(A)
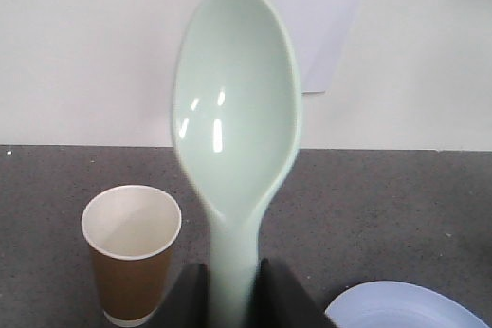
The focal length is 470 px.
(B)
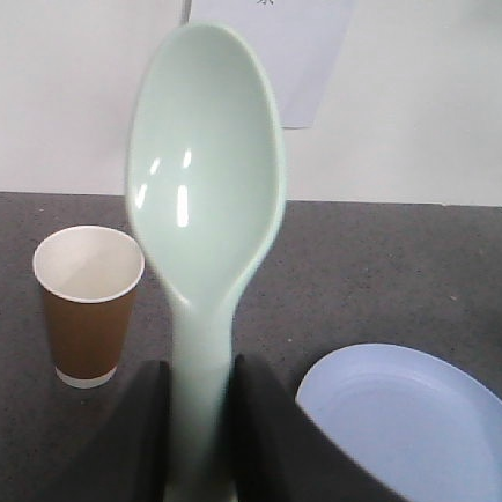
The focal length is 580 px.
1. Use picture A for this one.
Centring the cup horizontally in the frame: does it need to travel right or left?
right
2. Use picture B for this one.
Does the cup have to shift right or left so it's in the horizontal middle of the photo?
right
